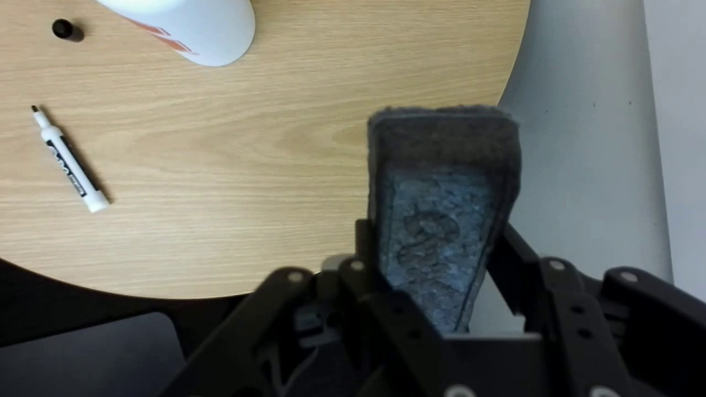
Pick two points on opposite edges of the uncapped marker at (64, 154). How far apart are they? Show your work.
True size ≈ 12.3 cm
Endpoints: (33, 106), (101, 210)
Apparent size = sqrt((101 - 33)^2 + (210 - 106)^2) = 124 px
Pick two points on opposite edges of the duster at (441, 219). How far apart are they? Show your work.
True size ≈ 4.4 cm
Endpoints: (371, 221), (507, 219)
Apparent size = sqrt((507 - 371)^2 + (221 - 219)^2) = 136 px
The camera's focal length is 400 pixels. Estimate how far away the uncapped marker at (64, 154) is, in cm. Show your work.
Depth = focal length * true size / apparent size = 400 * 12.3 / 124 = 39.7 cm
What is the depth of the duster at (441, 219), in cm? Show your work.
Depth = focal length * true size / apparent size = 400 * 4.4 / 136 = 12.9 cm
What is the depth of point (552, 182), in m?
0.571
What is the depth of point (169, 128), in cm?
43.2
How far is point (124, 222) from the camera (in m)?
0.439
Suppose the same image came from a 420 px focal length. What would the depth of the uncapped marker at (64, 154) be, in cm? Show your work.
Depth = focal length * true size / apparent size = 420 * 12.3 / 124 = 41.7 cm
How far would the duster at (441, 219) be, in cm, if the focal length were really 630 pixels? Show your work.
Depth = focal length * true size / apparent size = 630 * 4.4 / 136 = 20.4 cm
